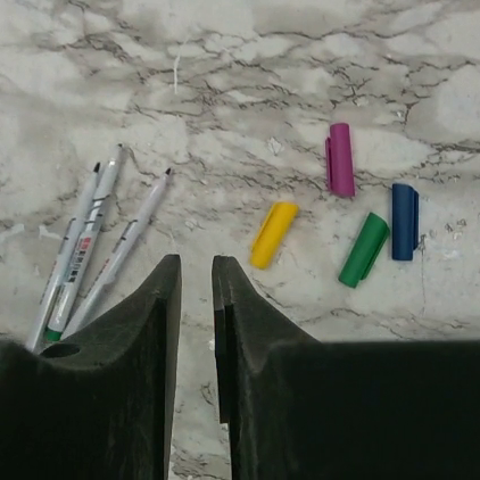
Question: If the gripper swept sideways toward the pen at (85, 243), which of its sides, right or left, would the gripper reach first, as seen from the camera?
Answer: Right

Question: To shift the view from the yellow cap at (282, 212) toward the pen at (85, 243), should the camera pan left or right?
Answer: Left

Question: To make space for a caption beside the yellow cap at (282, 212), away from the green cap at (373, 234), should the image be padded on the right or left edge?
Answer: Left

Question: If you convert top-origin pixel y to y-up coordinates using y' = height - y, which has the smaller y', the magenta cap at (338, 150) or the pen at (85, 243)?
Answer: The pen

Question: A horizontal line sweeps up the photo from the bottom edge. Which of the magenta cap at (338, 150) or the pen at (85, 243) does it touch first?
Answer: The pen

